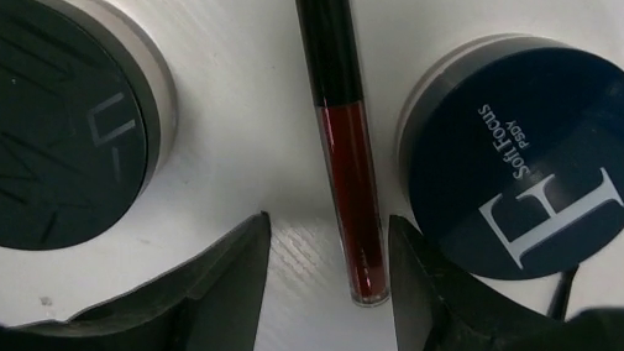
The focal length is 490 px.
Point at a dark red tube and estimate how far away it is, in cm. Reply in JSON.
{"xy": [341, 119], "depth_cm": 12.7}
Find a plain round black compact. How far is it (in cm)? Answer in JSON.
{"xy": [32, 119], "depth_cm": 10.7}
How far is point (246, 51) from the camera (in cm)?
13.1
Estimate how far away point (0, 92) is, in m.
0.104
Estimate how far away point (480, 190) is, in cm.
12.2
